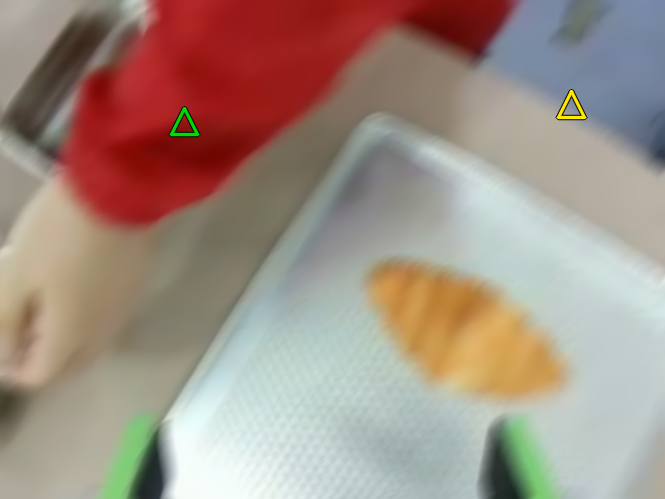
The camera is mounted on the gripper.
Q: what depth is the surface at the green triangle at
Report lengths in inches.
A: The surface at the green triangle sits about 9.3 inches away.
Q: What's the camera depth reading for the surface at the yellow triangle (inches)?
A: About 52.8 inches.
